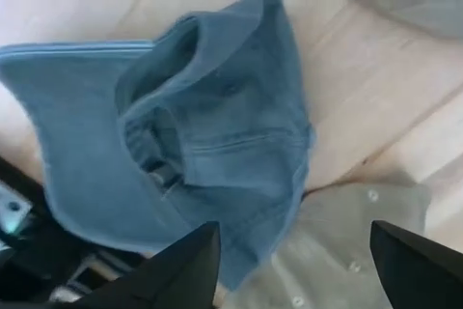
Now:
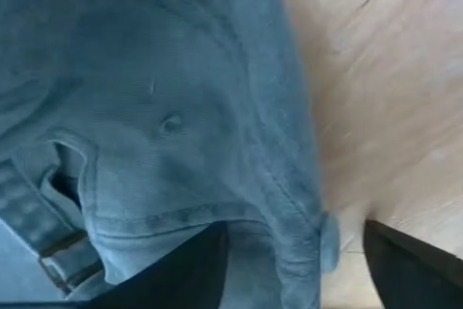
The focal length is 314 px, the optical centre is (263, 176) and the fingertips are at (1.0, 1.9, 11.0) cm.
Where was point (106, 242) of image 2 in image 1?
[197, 153]
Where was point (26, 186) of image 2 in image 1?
[140, 131]
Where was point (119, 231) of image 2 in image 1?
[205, 145]
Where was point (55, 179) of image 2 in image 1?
[151, 128]
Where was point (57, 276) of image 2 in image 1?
[158, 181]
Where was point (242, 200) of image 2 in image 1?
[275, 123]
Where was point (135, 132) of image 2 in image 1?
[210, 95]
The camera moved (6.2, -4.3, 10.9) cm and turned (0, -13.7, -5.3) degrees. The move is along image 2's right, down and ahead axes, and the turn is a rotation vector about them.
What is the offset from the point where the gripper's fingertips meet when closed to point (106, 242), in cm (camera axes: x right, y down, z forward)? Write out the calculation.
Match in image 1: (197, 153)
Lens distortion: small
With the camera's turn undone = (197, 153) rotated by (0, 13.7, 5.3) degrees = (275, 151)
Disparity in x = 275 - 106 = 169 px
Pixels from centre = 275 - 263 = 12 px
Depth = (focal length * move right - pixels from centre * move ahead) / disparity = (314 * 6.2 - 12 * 10.9) / 169 = (1946.8 - 130.8) / 169 = 1816 / 169 = 10.7 cm
Right of the camera = (x - centre x) * depth / focal length = (106 - 263) * 10.7 / 314 = -5.3 cm
Down from the camera = (y - centre y) * depth / focal length = (242 - 176) * 10.7 / 314 = 2.2 cm
Offset = (right, down, depth) - fingertips = (-5.3, 2.2, 10.7) - (1.0, 1.9, 11.0) = (-6.3, 0.3, -0.3) cm
Is that point where the fingertips would close? no
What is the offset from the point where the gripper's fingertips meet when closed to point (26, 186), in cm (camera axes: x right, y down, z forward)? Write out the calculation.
Match in image 1: (140, 131)
Lens distortion: small
With the camera's turn undone = (140, 131) rotated by (0, 13.7, 5.3) degrees = (225, 126)
Disparity in x = 225 - 26 = 199 px
Pixels from centre = 225 - 263 = -38 px
Depth = (focal length * move right - pixels from centre * move ahead) / disparity = (314 * 6.2 - (-38) * 10.9) / 199 = (1946.8 - (-414.2)) / 199 = 2361 / 199 = 11.9 cm
Right of the camera = (x - centre x) * depth / focal length = (26 - 263) * 11.9 / 314 = -9.0 cm
Down from the camera = (y - centre y) * depth / focal length = (186 - 176) * 11.9 / 314 = 0.4 cm
Offset = (right, down, depth) - fingertips = (-9.0, 0.4, 11.9) - (1.0, 1.9, 11.0) = (-10.0, -1.5, 0.9) cm
Is that point where the fingertips would close? no
